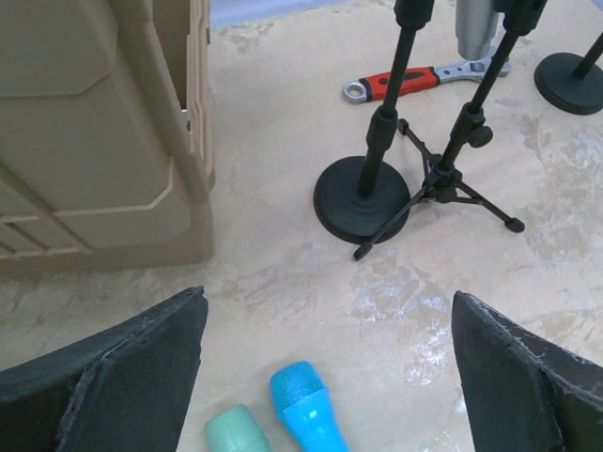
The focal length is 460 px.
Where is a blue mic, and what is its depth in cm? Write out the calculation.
Pixel: (302, 402)
Edge pixels: (291, 433), (333, 417)
Span in pixels = √((333 - 291)² + (433 - 417)²) = 45 px
Actual span ≈ 3.6 cm
Distance from the camera = focal length × actual span / span in pixels = 460 × 3.6 / 45 = 36.8 cm
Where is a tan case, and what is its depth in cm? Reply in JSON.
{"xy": [52, 129], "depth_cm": 16.0}
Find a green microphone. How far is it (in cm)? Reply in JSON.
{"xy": [235, 437], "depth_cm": 36.0}
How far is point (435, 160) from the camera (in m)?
0.487
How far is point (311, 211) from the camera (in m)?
0.511
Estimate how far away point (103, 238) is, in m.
0.246
